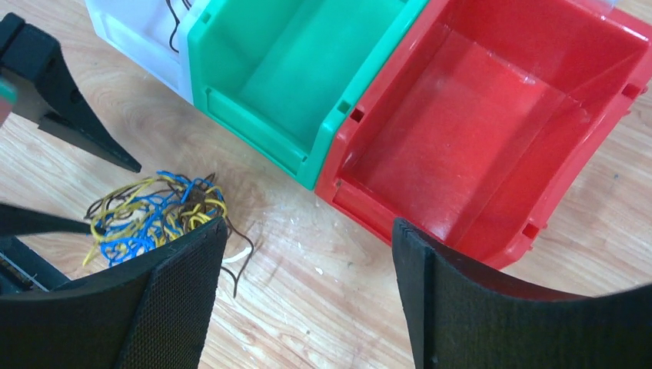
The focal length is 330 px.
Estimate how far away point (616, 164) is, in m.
0.24
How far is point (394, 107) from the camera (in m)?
0.25
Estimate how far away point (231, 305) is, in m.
0.28
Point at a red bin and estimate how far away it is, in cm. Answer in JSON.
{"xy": [512, 78], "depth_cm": 25.1}
